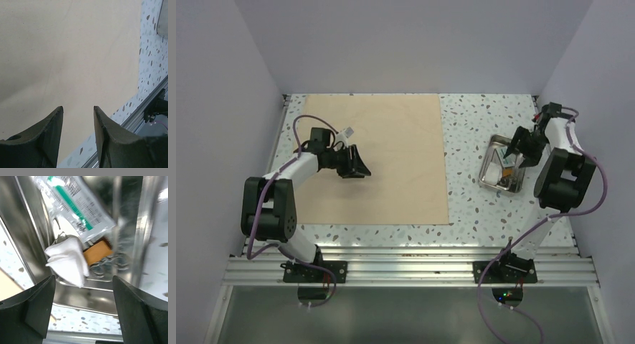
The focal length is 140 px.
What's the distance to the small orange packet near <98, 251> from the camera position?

Approx. 7.3 in.

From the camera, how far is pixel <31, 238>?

Approx. 7.7 in.

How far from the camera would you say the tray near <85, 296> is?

Approx. 9.9 in.

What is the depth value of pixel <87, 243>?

Approx. 7.4 in.

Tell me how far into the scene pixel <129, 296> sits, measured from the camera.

Approx. 3.7 in.

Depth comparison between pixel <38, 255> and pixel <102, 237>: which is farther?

Pixel <38, 255>.

